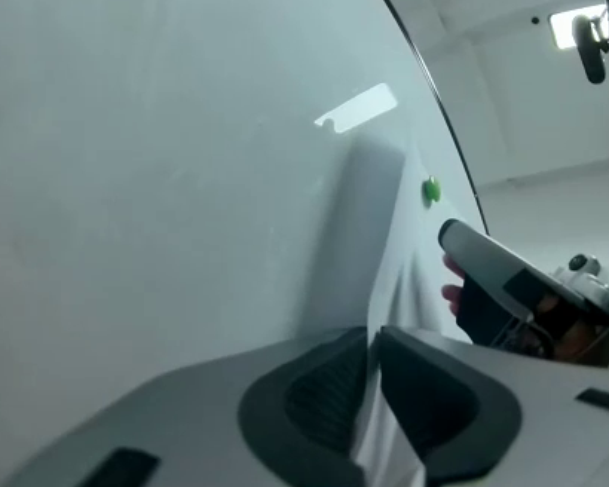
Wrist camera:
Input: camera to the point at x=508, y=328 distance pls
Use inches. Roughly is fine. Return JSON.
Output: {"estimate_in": 5}
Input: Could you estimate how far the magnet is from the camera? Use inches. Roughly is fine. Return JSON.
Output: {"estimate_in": 7}
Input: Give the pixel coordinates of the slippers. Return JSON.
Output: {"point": null}
